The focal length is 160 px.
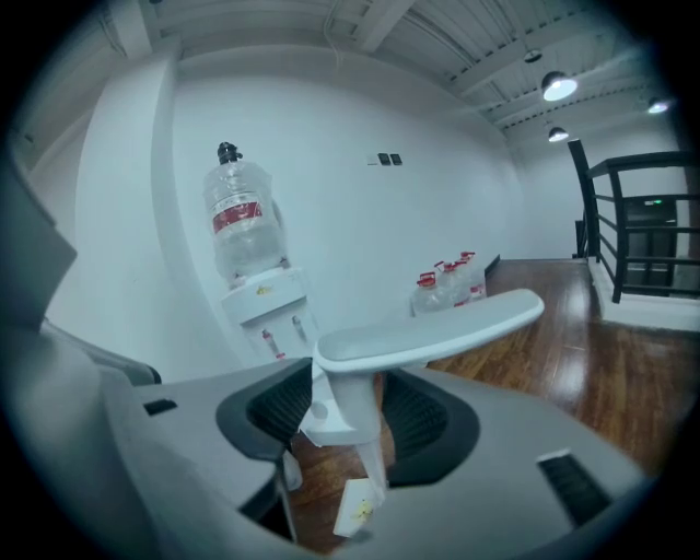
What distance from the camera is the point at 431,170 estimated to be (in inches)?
49.14

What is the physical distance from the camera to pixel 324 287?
0.889 metres

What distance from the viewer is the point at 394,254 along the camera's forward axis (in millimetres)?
1075

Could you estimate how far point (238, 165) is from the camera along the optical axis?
48.7cm

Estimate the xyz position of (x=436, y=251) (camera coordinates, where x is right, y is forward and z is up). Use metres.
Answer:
(0.727, 1.256, 0.222)

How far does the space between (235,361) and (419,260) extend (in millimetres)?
1309

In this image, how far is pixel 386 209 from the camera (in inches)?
41.20

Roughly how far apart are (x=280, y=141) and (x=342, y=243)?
0.710m

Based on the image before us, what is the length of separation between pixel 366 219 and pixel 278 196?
0.528m

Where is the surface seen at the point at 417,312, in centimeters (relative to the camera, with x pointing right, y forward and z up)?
(47.2, 107.5, -23.7)

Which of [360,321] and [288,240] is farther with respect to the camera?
[360,321]

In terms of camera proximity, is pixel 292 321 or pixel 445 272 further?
pixel 445 272

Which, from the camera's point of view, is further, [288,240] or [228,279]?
[288,240]

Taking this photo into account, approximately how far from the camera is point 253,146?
0.689 metres

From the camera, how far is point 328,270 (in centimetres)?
89.7

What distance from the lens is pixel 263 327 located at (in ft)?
1.696

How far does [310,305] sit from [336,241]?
17.82 inches
